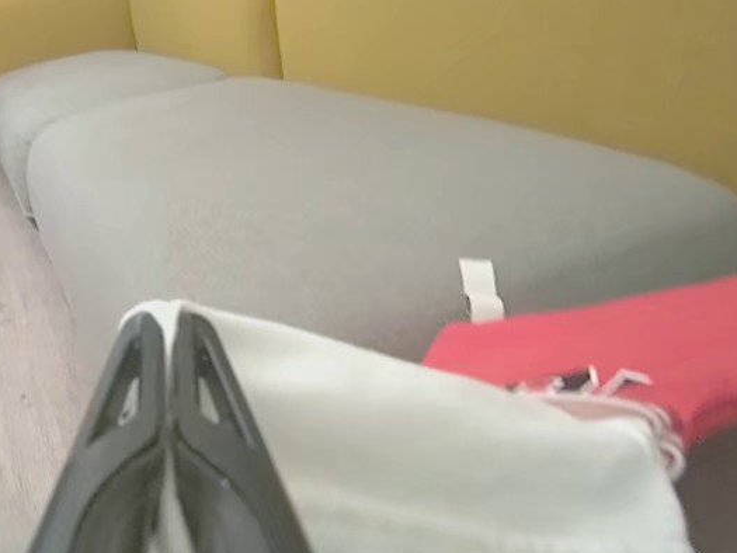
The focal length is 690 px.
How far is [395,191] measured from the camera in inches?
27.24

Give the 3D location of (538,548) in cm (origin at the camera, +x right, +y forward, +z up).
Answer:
(2.9, 13.5, -4.9)

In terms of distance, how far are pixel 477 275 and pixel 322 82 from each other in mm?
939

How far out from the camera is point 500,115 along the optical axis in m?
1.018

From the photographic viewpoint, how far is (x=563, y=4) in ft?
2.917

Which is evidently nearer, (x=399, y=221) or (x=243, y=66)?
(x=399, y=221)

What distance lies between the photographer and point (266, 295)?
543 mm

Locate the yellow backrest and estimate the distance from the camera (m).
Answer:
(602,3), 0.847 m

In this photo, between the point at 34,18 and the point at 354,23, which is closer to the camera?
the point at 354,23

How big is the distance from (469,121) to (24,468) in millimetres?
752

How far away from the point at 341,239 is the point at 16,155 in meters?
1.219

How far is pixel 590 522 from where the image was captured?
5.60 inches

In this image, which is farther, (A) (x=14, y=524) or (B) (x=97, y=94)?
(B) (x=97, y=94)

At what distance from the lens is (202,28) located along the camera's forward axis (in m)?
1.824

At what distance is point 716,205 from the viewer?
2.324ft

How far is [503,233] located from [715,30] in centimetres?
32.2

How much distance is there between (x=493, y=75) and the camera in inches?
39.96

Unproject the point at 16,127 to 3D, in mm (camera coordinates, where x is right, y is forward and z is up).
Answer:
(-843, 1531, 373)
